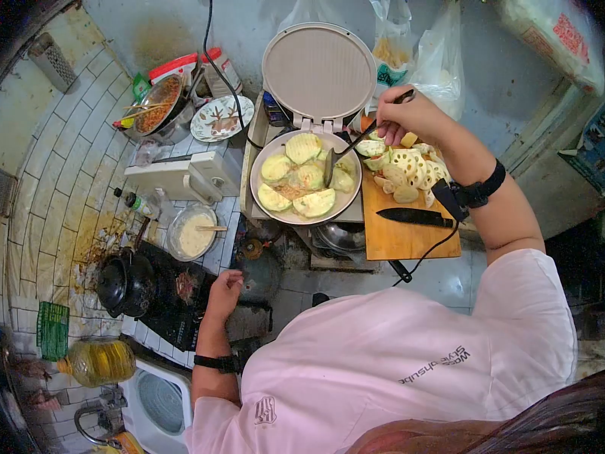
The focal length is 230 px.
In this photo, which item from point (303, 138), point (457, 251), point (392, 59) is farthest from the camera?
point (303, 138)

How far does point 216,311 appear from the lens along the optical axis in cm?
44.4

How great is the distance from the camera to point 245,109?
615 millimetres

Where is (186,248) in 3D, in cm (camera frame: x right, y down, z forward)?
(-42.3, 7.3, 77.4)

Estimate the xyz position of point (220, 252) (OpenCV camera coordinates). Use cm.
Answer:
(-28.7, 8.6, 77.8)

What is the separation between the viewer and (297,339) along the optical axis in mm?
338

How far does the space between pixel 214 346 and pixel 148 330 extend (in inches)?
22.66

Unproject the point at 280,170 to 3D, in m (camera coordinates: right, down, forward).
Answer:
(-0.055, -0.140, 0.565)

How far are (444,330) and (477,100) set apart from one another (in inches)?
29.74

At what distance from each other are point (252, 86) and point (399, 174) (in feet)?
1.870

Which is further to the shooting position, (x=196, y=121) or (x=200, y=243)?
(x=200, y=243)

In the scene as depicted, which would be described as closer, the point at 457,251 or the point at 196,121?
the point at 457,251

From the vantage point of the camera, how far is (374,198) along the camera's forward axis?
0.562 meters

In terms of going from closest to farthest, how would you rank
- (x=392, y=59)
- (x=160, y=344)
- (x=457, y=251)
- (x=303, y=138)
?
(x=392, y=59) → (x=457, y=251) → (x=303, y=138) → (x=160, y=344)

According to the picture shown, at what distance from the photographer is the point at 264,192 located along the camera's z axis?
0.555m

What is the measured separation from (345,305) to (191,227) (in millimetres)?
631

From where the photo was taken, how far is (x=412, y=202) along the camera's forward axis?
54.2 centimetres

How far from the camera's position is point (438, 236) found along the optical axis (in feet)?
1.693

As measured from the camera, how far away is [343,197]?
21.52 inches

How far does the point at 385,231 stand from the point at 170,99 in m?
0.754

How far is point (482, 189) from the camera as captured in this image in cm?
25.0

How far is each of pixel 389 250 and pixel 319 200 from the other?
0.667ft
